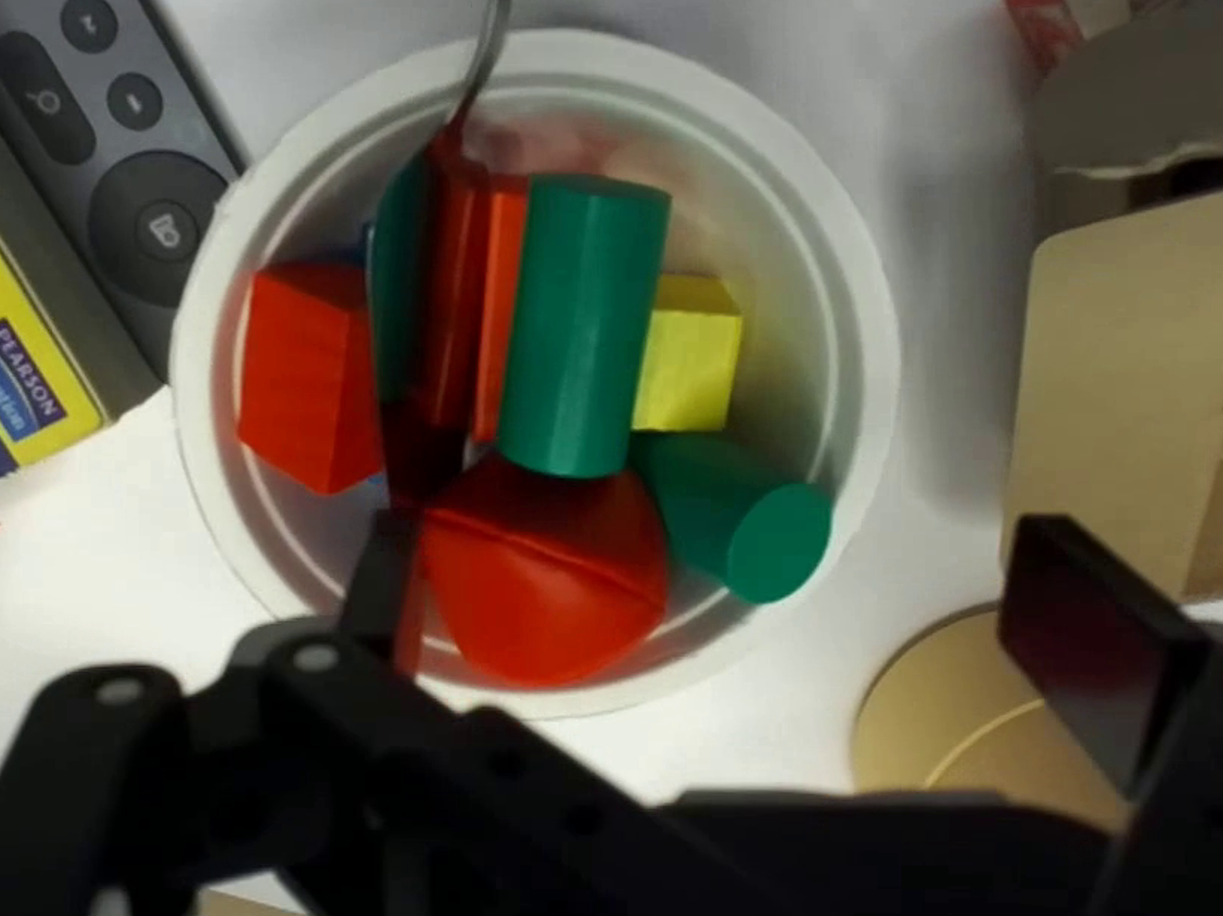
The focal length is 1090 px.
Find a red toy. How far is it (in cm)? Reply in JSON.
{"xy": [307, 396], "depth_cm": 22.5}
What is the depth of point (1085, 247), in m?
0.218
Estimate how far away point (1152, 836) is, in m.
0.081
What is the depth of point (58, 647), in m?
0.319
